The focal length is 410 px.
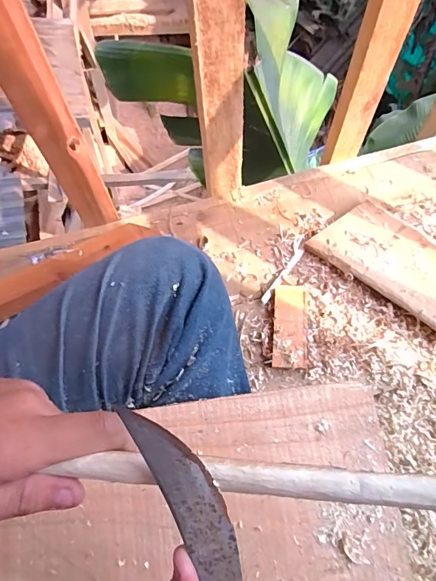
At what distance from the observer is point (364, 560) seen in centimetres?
31.6

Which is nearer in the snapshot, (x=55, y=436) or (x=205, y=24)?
(x=55, y=436)

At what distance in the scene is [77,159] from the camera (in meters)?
0.531

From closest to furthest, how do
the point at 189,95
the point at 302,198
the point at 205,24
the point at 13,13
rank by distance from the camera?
1. the point at 13,13
2. the point at 205,24
3. the point at 302,198
4. the point at 189,95

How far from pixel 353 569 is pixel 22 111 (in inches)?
21.27

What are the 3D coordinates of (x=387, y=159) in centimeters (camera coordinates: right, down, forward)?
(28.2, -21.6, 67.0)

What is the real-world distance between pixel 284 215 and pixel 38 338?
417 mm

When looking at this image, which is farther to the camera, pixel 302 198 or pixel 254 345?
pixel 302 198

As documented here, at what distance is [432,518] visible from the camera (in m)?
0.459

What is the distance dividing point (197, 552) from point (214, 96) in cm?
47.0

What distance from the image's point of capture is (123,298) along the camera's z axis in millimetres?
345

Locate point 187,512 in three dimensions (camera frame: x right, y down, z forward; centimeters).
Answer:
(-1.3, 9.7, 17.3)

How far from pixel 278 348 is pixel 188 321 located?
0.774 ft

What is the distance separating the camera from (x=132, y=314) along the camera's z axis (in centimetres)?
34.1

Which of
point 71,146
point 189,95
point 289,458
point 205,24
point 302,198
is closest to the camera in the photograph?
point 289,458

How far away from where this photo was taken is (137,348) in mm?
337

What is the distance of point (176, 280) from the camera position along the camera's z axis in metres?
0.349

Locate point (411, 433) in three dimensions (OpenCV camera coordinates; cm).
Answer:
(24.9, 18.4, 50.5)

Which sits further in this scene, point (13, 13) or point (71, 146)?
point (71, 146)

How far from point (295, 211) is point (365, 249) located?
126 mm

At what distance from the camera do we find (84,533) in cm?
29.7

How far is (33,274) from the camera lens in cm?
58.2
